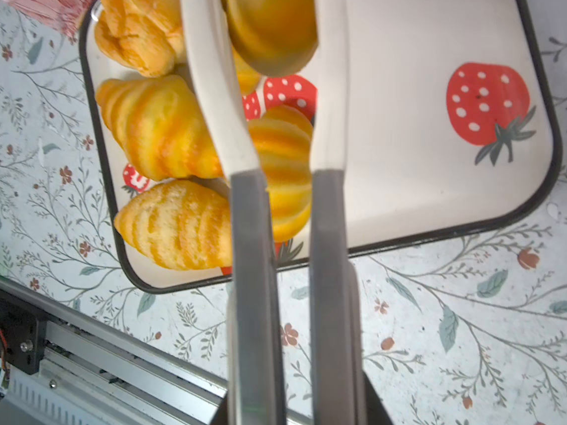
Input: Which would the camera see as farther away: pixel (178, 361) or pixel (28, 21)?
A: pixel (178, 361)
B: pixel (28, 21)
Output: B
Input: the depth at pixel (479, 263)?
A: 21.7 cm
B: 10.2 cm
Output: A
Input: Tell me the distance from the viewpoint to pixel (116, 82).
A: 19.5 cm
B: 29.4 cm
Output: B
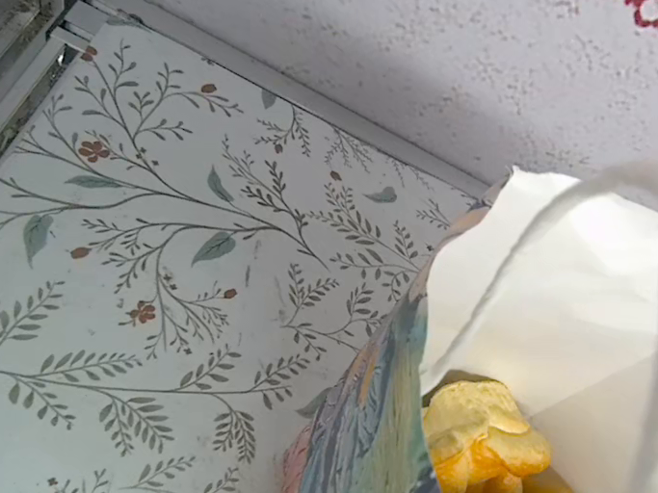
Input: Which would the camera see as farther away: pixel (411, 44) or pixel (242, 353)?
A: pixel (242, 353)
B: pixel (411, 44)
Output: B
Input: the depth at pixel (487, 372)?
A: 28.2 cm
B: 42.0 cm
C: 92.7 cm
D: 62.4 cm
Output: A
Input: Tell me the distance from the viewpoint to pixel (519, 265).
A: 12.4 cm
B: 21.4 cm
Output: B
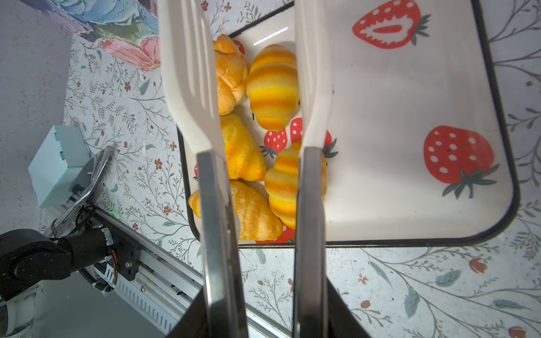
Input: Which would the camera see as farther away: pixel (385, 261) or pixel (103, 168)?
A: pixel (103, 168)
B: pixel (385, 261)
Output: A
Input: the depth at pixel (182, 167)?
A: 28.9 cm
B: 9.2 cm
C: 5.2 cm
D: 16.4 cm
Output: A
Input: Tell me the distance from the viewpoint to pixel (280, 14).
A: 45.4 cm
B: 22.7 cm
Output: B
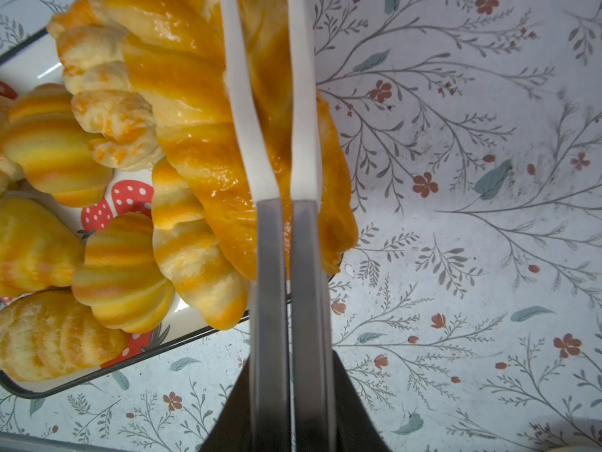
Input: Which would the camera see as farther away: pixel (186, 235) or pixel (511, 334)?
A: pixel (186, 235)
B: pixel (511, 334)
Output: B
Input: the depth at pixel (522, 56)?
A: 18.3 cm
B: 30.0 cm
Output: A
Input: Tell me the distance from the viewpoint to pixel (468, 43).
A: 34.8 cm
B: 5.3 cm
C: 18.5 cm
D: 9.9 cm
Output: C
